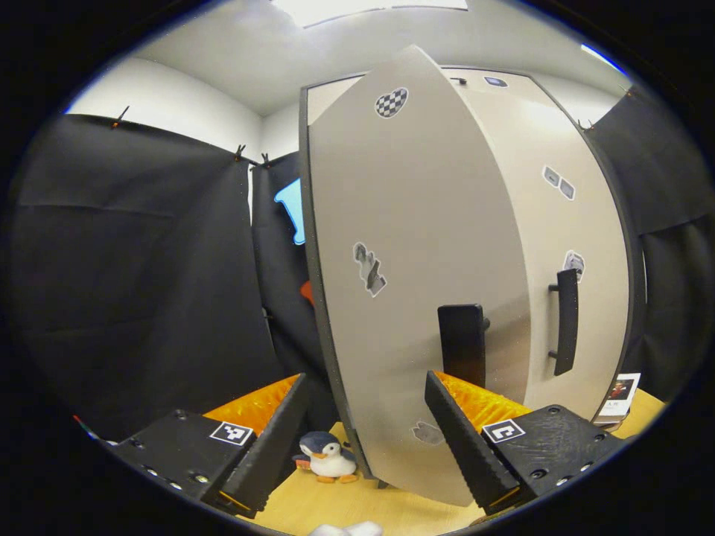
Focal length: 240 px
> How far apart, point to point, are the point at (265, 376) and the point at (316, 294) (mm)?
~739 mm
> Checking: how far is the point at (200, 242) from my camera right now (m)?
0.691 m or so.
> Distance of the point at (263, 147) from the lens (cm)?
It's 136.6 cm away.
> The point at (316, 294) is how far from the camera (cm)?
About 31.3 cm from the camera.
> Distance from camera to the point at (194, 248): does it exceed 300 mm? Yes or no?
Yes.
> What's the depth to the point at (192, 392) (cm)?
Estimated at 52.5 cm.
